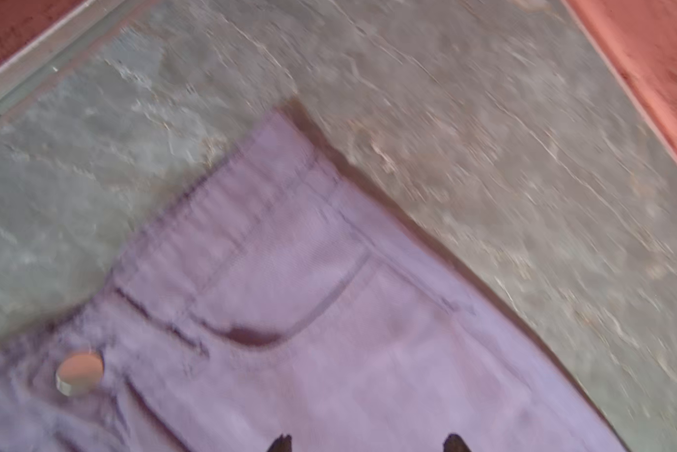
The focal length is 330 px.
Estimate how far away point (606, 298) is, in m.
0.270
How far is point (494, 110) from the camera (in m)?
0.248
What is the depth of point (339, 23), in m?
0.219
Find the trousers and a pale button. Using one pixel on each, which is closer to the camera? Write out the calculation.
Trousers: pixel (358, 361), depth ≈ 21.3 cm
Pale button: pixel (79, 372), depth ≈ 17.4 cm
Compare the depths: 17.4 < 21.3
Closer: pale button
